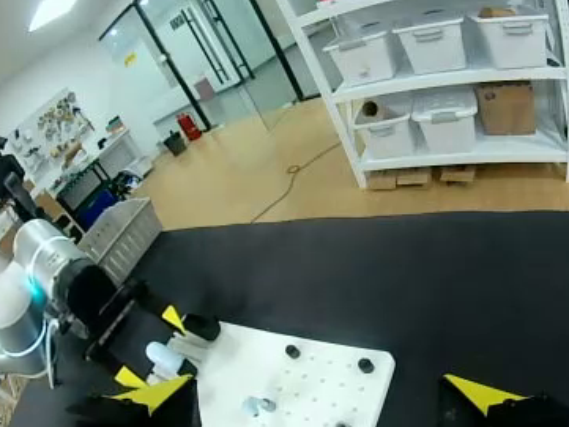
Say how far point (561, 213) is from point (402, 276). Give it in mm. 210 mm.
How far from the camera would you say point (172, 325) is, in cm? 38.4 cm.
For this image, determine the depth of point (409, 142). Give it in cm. 154.9 cm.
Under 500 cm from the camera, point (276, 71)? Yep.
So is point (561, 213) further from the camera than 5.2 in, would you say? Yep.
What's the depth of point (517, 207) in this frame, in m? 1.229 m.
